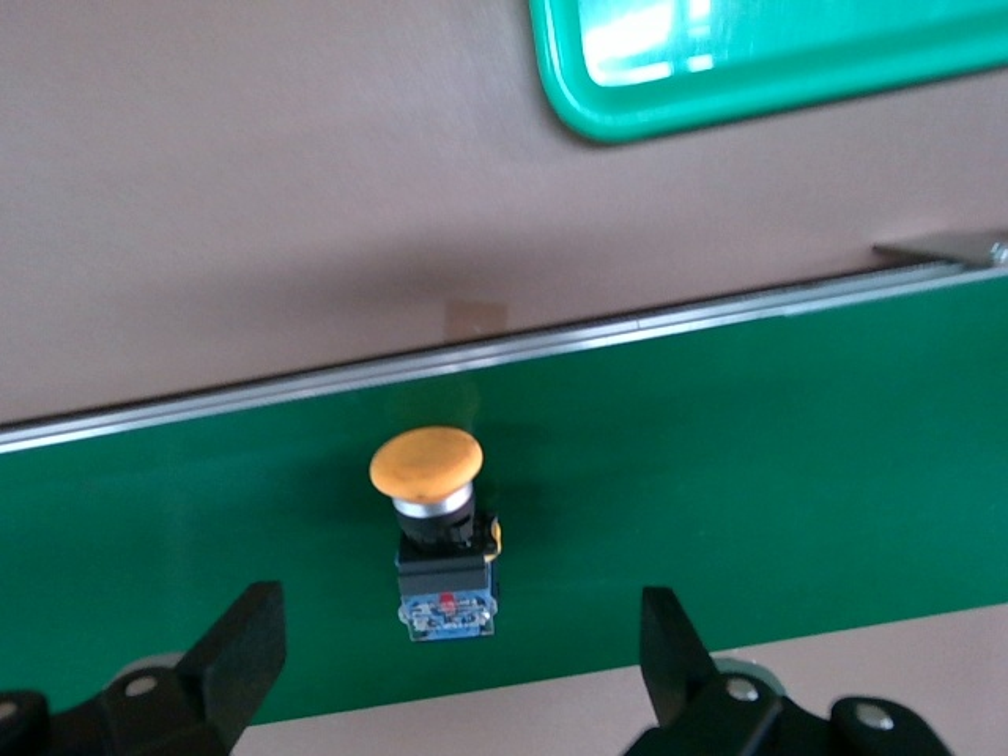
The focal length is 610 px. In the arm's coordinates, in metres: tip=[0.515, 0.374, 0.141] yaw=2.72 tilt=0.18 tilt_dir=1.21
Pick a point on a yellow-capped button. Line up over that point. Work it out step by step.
Yellow-capped button: at (426, 463)
Spot straight below the gripper: (473, 507)
Error right in the image ≈ -0.016 m
Error up in the image ≈ 0.017 m
Image right, in the arm's axes = (cos(yaw), sin(yaw)) = (cos(2.72), sin(2.72)) = (-0.912, 0.409)
Image up, in the arm's axes = (-sin(yaw), cos(yaw)) = (-0.409, -0.912)
Move = error right × image right + error up × image up = -0.016 × (-0.912, 0.409) + 0.017 × (-0.409, -0.912) = (0.008, -0.022) m
New position = tip + move = (0.515, 0.374) + (0.008, -0.022) = (0.523, 0.352) m
Distance to move = √(0.008² + (-0.022)²) = 0.023 m
Already lined up (within 0.02 m)? 0.023 ≥ 0.02, so no
